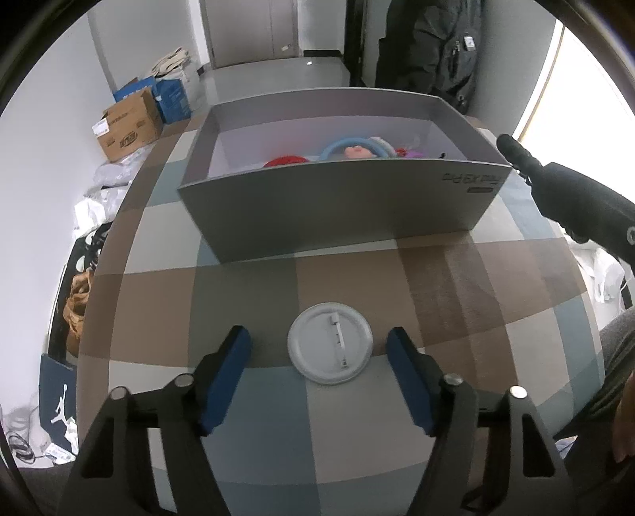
Is the point at 268,173 further back in the scene than the point at 185,256? Answer yes or no.
=> No.
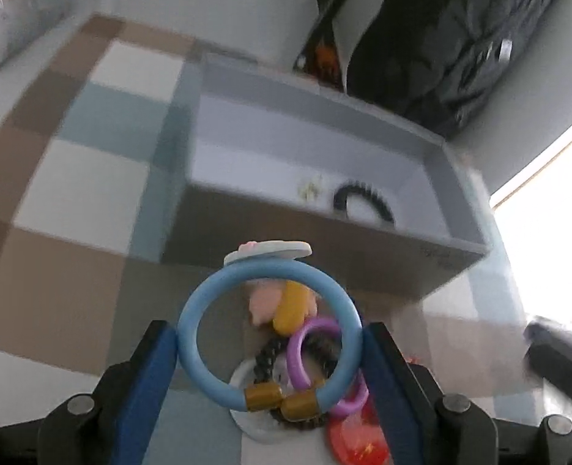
Is the point at 26,180 further back in the scene than the point at 153,46? Answer yes or no.
=> No.
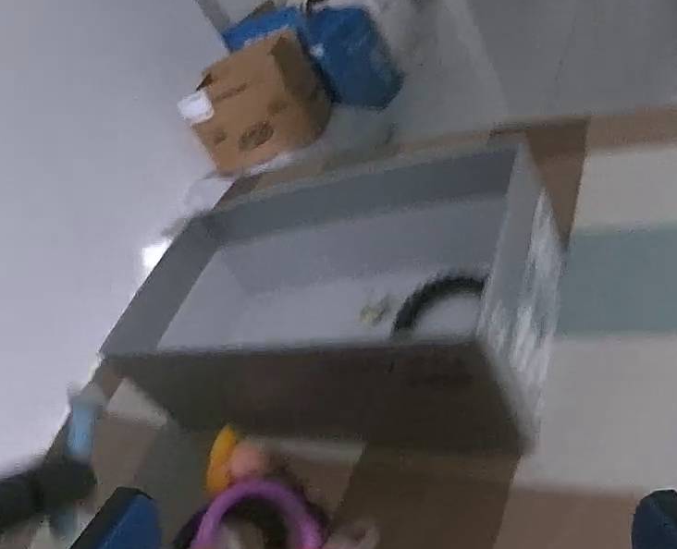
Is the point at 301,471 further back in the scene than the point at 535,505? Answer yes or no.
=> Yes.
